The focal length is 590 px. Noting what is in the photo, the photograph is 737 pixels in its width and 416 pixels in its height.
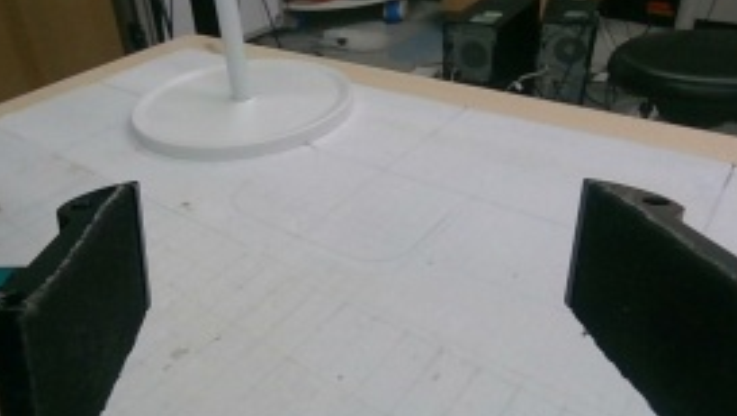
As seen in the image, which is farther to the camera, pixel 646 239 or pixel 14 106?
pixel 14 106

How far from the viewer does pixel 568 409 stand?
267 mm

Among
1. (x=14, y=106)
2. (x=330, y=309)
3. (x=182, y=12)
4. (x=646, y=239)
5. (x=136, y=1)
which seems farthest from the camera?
(x=136, y=1)

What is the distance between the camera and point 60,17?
182.6 cm

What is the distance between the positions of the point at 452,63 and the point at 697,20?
28.70 inches

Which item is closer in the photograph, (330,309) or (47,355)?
(47,355)

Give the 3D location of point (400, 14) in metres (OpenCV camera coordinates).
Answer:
(0.164, -1.020, 3.114)

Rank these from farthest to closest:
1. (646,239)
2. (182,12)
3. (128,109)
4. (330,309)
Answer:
(182,12) > (128,109) > (330,309) > (646,239)

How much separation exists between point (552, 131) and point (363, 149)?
151mm

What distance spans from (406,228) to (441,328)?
0.293 ft

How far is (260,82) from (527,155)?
0.883 ft

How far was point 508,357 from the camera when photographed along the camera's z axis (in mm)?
291

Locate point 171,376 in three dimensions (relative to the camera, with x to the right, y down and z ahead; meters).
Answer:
(-0.097, 0.083, 0.280)

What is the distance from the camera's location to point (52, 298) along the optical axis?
6.5cm

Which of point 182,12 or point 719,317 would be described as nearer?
point 719,317

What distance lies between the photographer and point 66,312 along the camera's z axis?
6.8 cm

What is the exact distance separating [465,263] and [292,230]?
0.363 feet

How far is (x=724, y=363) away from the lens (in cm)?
7.3

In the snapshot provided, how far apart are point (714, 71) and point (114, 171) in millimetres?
1057

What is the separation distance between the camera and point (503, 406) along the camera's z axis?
26.7 centimetres

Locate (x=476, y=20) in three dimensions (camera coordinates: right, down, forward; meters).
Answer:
(0.321, -0.568, 1.809)

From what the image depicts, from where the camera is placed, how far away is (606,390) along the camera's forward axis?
0.904 ft

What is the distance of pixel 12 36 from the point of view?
5.570 ft
